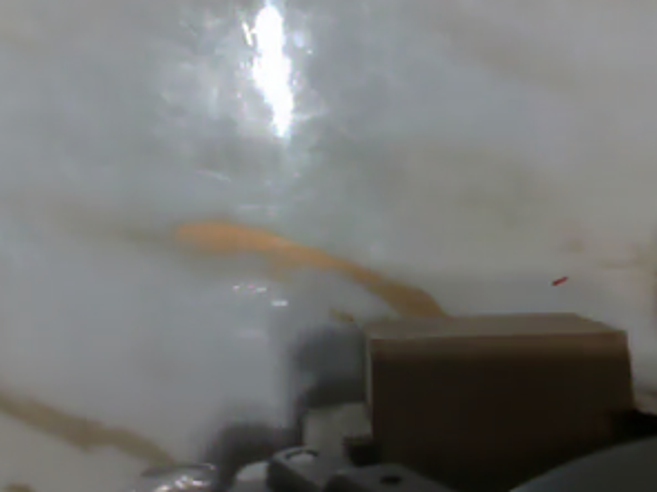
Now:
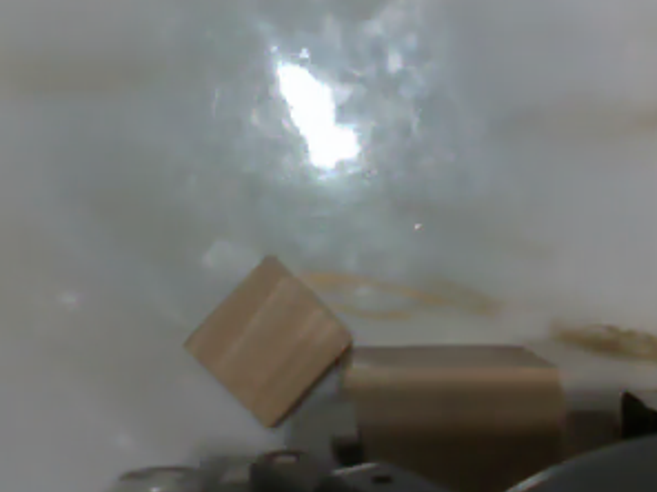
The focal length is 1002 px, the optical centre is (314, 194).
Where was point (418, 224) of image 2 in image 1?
out of view
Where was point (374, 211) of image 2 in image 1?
out of view
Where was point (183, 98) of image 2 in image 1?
out of view
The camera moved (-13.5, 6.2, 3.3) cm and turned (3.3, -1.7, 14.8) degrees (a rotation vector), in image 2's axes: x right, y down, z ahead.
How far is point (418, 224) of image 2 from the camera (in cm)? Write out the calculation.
Match in image 1: out of view, so can't triangulate
Depth by eye ≈ 26.9 cm
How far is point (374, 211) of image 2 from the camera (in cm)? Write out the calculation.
Match in image 1: out of view, so can't triangulate
Depth by eye ≈ 26.9 cm
